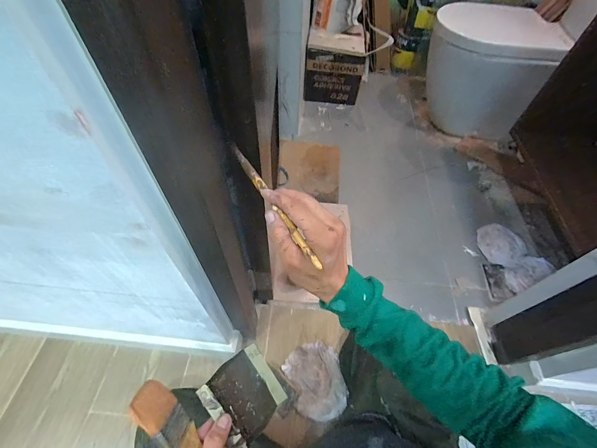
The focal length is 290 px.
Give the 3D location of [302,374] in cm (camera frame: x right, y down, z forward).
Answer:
(1.1, 38.8, 73.9)

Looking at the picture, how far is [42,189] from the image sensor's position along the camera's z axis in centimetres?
26.8

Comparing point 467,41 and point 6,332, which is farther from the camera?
point 467,41

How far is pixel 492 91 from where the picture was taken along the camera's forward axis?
3.759ft

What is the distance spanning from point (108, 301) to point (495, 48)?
4.670 ft

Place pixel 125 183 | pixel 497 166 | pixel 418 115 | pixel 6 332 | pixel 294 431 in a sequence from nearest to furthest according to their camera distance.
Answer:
pixel 125 183 < pixel 294 431 < pixel 6 332 < pixel 497 166 < pixel 418 115

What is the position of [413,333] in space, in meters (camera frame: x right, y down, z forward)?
(0.129, 0.123, 0.322)

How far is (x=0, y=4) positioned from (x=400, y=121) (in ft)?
4.778

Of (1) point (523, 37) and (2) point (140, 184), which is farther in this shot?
(1) point (523, 37)

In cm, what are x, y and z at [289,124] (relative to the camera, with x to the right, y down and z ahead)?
(-3.8, -44.7, 128.5)

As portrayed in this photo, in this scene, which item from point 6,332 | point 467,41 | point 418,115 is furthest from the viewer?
point 418,115

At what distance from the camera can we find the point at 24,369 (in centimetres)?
74.6

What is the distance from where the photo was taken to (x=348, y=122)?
1448 millimetres

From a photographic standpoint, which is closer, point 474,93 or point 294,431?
point 294,431

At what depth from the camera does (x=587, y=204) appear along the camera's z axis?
95.5cm

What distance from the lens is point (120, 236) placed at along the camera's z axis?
32.6 centimetres

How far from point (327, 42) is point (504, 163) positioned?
3.113ft

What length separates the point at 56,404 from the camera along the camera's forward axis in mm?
708

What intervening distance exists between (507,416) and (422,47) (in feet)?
5.708

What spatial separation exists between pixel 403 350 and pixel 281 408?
1.785ft

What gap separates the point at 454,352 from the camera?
316 millimetres

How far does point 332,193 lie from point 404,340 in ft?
2.815

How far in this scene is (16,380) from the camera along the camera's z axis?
2.399ft
